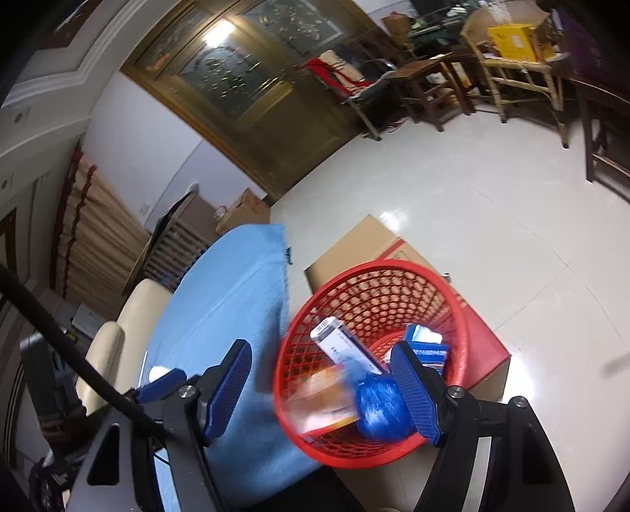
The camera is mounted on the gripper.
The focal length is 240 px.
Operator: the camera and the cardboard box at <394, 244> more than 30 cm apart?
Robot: Yes.
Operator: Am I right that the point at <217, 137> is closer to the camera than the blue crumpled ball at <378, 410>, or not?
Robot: No.
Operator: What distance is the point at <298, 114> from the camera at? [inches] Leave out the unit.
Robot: 83.6
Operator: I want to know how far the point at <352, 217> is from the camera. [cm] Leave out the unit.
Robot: 147.6
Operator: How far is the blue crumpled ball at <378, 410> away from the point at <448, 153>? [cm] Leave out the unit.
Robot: 151.4
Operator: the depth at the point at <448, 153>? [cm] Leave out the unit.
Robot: 118.8
